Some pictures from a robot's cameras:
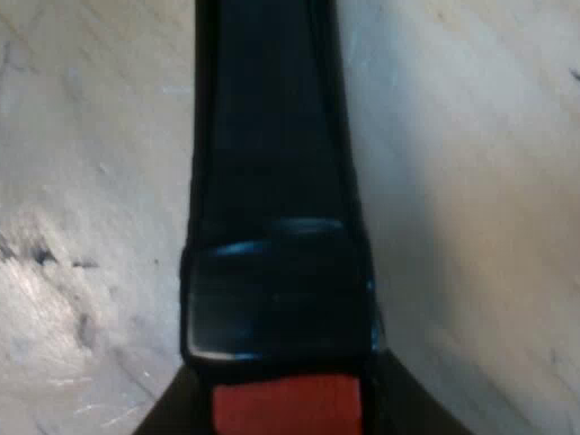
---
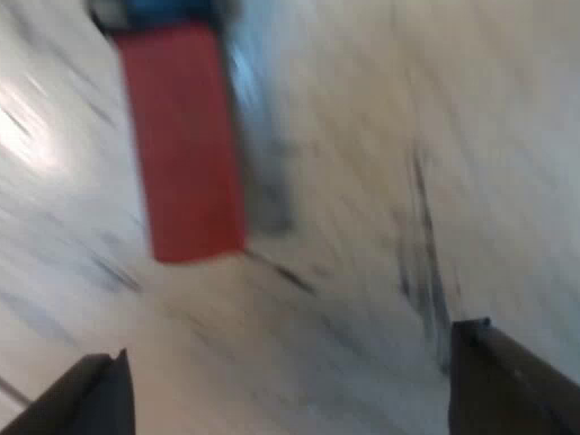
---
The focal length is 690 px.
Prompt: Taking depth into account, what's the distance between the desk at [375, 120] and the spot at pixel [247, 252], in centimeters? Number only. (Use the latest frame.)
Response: 4.7

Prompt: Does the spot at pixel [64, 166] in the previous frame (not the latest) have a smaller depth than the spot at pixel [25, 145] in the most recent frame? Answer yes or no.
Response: Yes

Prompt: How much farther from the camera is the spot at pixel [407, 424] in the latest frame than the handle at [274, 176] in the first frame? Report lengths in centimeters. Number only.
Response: 9.9

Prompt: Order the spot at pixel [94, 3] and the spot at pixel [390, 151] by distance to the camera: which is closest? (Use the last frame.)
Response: spot at pixel [94, 3]

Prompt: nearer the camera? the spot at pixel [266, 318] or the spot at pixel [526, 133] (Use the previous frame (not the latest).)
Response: spot at pixel [266, 318]

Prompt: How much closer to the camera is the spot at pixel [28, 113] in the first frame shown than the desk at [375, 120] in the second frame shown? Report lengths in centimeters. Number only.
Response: 3.7

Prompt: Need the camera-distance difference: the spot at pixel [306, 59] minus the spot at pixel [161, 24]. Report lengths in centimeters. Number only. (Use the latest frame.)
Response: 2.9

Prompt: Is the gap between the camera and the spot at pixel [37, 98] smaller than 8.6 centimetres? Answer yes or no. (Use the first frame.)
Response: No

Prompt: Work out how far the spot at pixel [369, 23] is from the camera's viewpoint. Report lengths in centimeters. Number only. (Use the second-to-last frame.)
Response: 13.3

